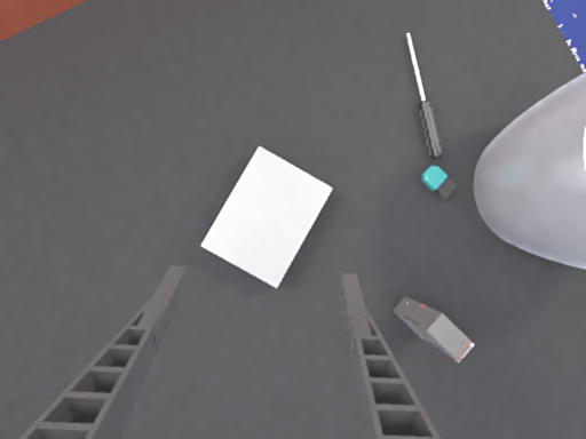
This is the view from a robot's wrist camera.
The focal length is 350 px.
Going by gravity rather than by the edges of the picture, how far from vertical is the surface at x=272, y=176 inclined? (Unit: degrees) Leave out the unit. 90
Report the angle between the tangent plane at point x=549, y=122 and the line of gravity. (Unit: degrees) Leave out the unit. 2
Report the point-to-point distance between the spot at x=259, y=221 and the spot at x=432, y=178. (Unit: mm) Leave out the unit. 206
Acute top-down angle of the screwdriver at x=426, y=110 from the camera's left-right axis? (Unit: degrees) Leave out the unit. 77
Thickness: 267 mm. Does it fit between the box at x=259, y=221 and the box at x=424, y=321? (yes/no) No
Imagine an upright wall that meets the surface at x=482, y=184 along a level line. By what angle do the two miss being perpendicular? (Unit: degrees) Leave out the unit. 76
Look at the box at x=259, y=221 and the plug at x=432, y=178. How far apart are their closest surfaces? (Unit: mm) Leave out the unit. 114
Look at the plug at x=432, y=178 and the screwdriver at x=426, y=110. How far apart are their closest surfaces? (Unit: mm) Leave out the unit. 8
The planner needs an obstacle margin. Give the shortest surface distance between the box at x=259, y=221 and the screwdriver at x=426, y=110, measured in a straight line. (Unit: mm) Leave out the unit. 130
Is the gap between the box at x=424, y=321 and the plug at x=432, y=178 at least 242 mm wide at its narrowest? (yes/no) No
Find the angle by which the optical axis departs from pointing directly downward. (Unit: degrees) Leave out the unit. 5
